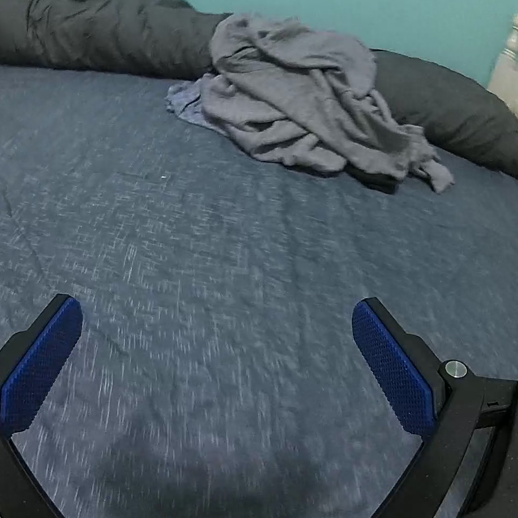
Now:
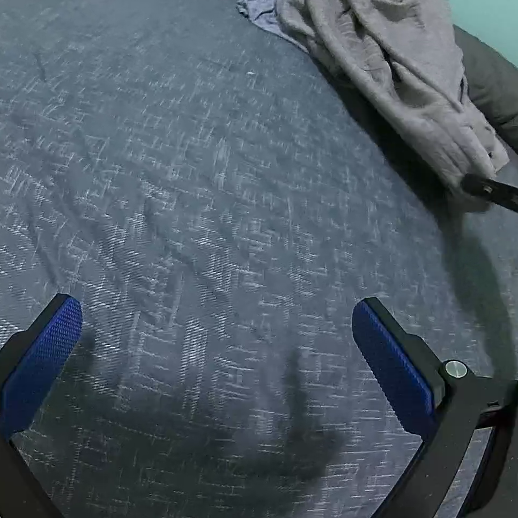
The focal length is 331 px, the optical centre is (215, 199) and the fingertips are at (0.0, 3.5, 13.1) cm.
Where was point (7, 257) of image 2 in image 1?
out of view
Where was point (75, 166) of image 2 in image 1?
[32, 279]
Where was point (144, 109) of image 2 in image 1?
[77, 229]
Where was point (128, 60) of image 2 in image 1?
[67, 187]
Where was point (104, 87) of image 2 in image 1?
[50, 215]
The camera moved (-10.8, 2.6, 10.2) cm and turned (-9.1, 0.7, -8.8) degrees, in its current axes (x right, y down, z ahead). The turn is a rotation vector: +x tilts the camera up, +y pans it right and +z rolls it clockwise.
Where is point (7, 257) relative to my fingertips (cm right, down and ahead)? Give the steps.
Same point in image 1: out of view, so can't triangulate
Estimated depth ≈ 14.8 cm
Right of the camera ≈ -11.0 cm
Down from the camera ≈ 3.0 cm
From the fingertips = (right, down, depth) - fingertips = (-11.0, 3.0, 14.8) - (0.0, 3.5, 13.1) = (-11.0, -0.5, 1.7) cm
Between the fingers? no
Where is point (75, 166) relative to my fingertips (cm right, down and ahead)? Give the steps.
Same point in image 1: (32, 279)
Lens distortion: too large to triangulate
Estimated depth ≈ 20.0 cm
Right of the camera ≈ -9.1 cm
Down from the camera ≈ -2.1 cm
From the fingertips = (right, down, depth) - fingertips = (-9.1, -2.1, 20.0) - (0.0, 3.5, 13.1) = (-9.1, -5.6, 6.9) cm
Between the fingers? no
